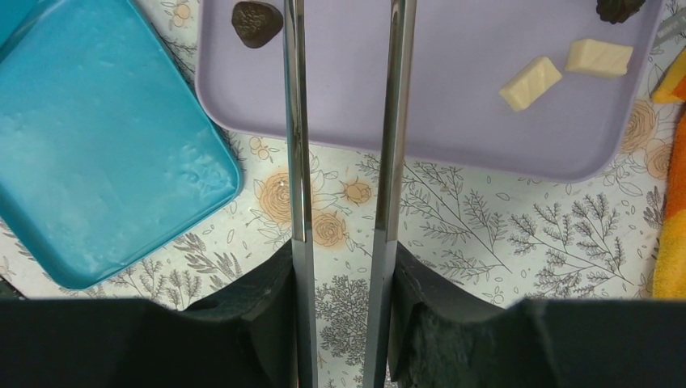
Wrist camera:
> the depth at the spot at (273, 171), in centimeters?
27.2
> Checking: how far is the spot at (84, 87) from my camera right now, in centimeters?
25.8
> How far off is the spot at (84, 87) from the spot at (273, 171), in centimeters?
15.3
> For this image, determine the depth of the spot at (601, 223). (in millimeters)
275
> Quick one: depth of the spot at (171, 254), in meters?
0.288
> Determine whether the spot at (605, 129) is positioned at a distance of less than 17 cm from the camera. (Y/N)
N
